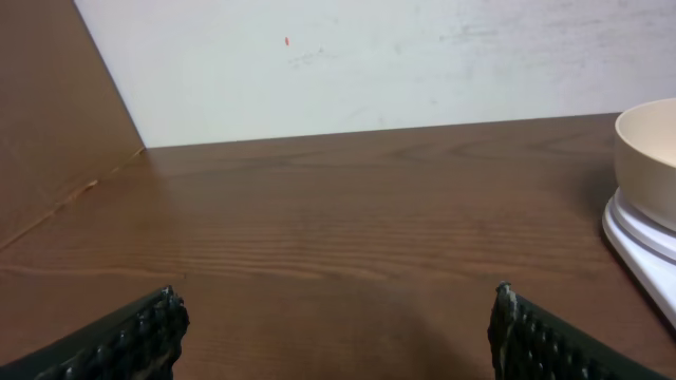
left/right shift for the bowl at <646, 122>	right: 283 mm
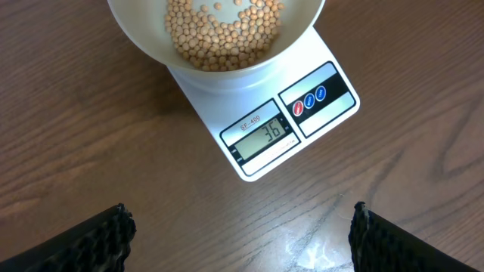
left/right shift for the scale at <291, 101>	right: 50 mm
